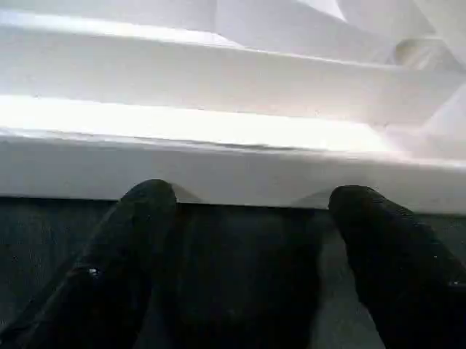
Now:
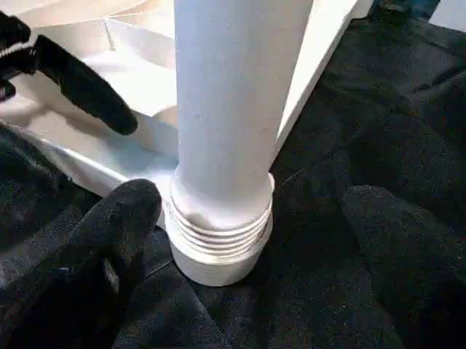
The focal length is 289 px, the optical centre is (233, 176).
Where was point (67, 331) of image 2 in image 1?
on the gripper
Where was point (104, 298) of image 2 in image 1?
on the gripper
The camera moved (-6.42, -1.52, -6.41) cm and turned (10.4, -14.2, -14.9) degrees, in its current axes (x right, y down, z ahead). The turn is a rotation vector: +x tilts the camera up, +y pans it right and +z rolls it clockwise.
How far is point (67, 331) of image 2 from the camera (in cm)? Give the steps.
Match in image 1: it moves with the camera, so can't triangulate
Depth ≈ 6.2 cm
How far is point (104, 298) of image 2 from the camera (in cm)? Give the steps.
Match in image 1: it moves with the camera, so can't triangulate
Depth ≈ 6.9 cm
